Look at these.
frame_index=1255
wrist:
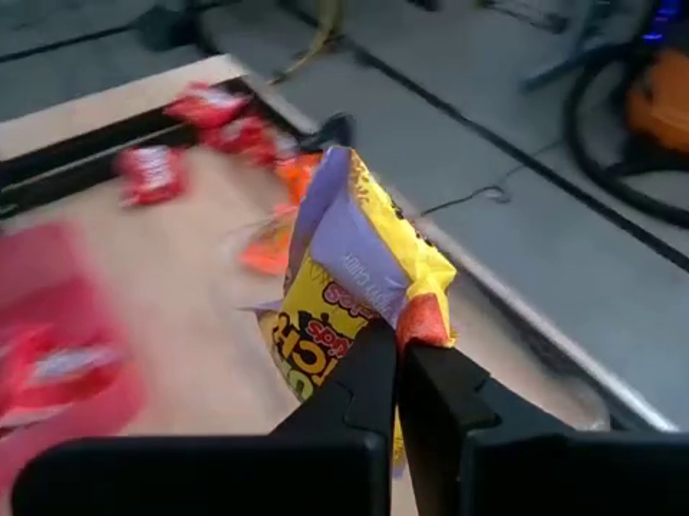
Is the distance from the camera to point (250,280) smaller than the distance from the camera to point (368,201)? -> nope
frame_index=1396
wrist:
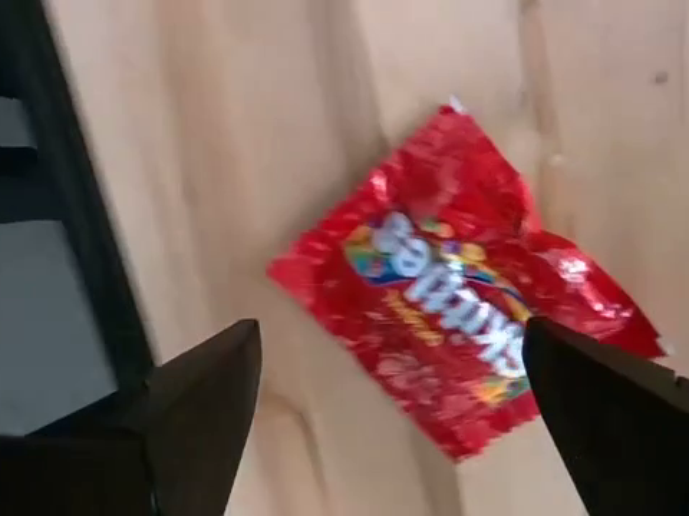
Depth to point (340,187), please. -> approximately 0.14 meters
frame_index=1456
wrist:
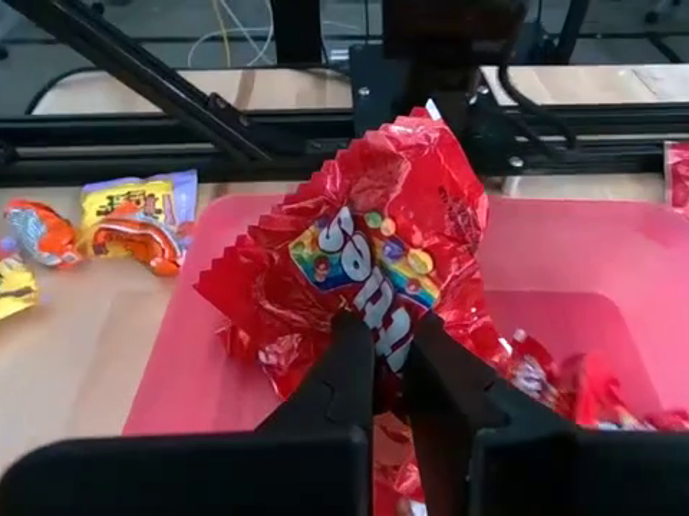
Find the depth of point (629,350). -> approximately 0.26 meters
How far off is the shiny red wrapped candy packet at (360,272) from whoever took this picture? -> approximately 0.11 meters
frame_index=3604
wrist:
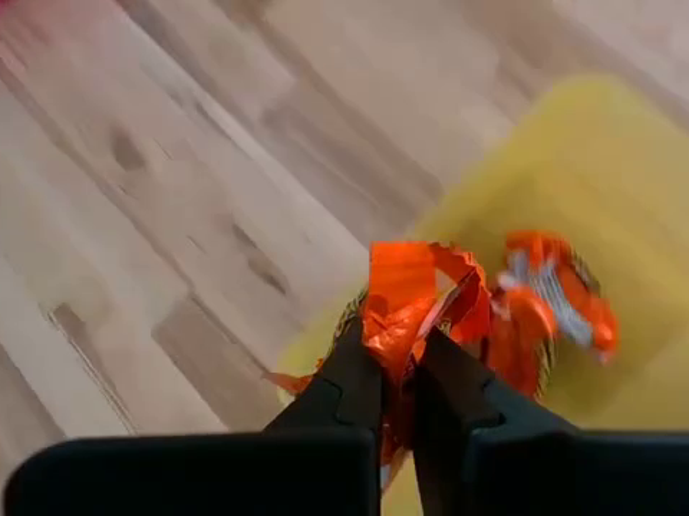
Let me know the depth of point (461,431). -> approximately 0.06 meters
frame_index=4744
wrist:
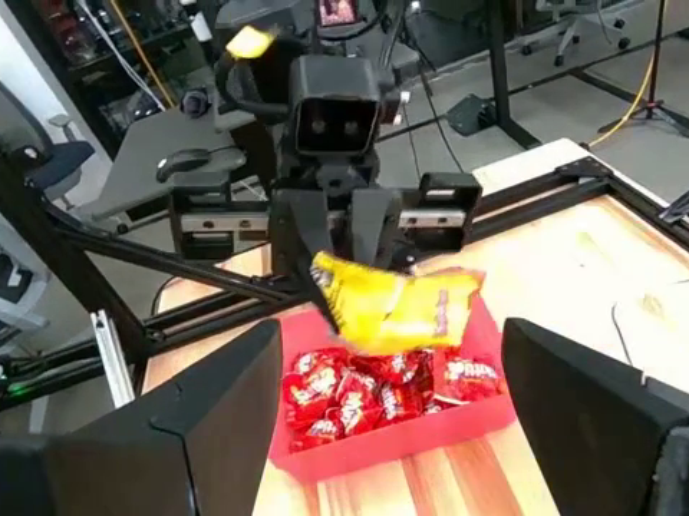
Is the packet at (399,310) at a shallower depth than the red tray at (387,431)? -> yep
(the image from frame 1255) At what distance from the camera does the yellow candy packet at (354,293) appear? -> approximately 0.11 meters
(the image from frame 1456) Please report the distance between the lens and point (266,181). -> approximately 0.36 meters
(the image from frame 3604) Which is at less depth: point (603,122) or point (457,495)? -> point (457,495)
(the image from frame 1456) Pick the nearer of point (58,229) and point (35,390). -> point (35,390)
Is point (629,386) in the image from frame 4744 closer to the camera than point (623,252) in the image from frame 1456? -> yep
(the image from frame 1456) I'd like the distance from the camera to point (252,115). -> approximately 0.40 meters
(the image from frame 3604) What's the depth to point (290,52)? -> approximately 0.29 meters
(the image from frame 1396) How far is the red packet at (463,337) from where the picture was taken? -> approximately 0.13 meters
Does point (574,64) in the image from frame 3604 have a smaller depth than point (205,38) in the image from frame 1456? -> yep
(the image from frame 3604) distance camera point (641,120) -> approximately 0.23 meters
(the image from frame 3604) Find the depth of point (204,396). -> approximately 0.28 meters
